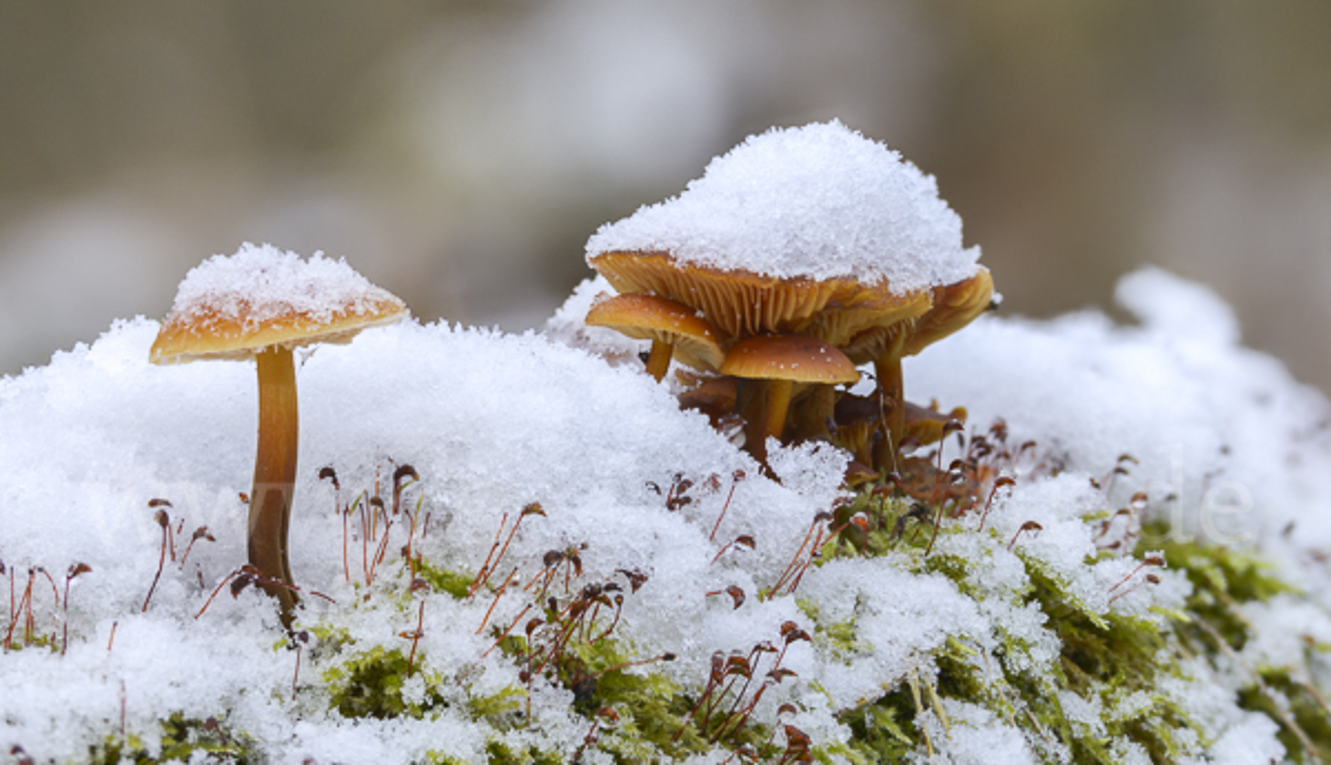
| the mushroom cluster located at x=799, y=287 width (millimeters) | 39 |
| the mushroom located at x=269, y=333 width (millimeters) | 22 |
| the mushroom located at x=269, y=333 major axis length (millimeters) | 32 |
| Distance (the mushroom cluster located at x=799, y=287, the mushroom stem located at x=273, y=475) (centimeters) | 5.6 |
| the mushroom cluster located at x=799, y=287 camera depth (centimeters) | 9.8 |
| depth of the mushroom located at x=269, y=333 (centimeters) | 7.5 |
